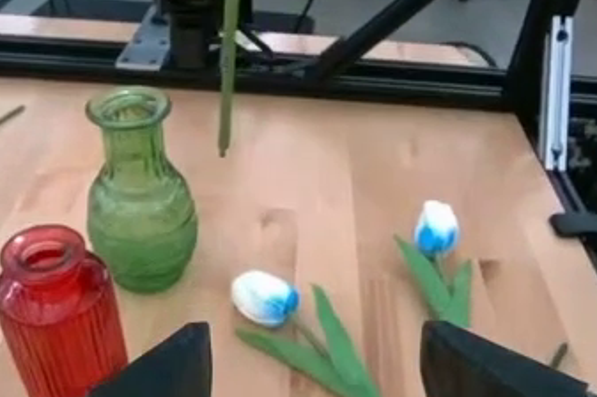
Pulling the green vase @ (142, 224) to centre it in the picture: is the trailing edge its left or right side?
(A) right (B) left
(B)
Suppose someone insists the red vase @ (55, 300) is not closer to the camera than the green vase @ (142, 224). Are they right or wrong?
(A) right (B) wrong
(B)
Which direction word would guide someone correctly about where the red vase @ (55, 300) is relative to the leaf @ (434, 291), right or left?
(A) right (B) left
(B)
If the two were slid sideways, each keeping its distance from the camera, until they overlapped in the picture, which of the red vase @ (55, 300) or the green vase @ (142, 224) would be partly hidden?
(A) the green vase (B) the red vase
(A)
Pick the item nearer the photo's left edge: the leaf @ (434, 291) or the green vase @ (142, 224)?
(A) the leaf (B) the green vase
(B)
